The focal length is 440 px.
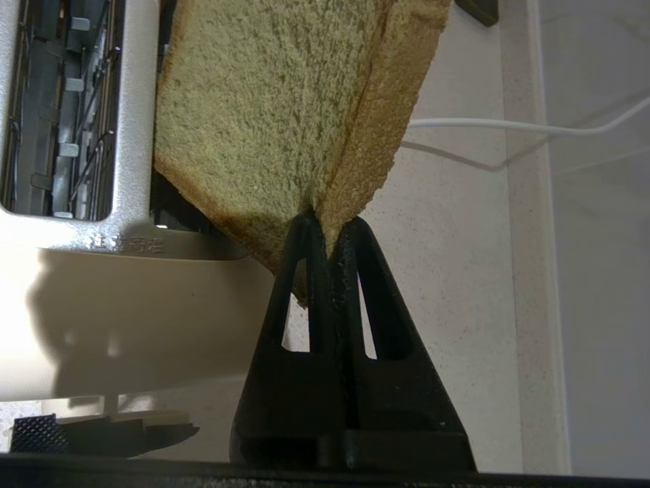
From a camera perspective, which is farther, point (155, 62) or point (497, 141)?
point (497, 141)

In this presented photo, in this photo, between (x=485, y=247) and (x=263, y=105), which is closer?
(x=263, y=105)

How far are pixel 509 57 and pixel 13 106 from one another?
2.106ft

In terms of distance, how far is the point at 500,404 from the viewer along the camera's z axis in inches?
20.45

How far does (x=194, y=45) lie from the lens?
0.458 ft

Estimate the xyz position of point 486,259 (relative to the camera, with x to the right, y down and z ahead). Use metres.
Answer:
(0.191, 0.018, 0.543)

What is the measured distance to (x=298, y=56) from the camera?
0.116 meters

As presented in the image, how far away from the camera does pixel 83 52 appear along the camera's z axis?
20.0cm

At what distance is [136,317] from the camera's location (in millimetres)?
130

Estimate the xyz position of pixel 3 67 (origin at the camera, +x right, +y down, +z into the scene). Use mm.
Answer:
(-95, -52, 121)

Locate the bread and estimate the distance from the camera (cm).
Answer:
(270, 102), 12.3 cm

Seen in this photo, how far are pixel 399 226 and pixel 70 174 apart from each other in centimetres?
33.1

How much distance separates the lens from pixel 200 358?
142 mm

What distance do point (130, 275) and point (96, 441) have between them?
5.6 cm

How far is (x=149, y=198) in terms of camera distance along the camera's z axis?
0.143 m

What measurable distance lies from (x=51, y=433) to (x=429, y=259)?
0.406 m

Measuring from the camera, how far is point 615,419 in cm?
48.2

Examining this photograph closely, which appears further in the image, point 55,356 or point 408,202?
point 408,202
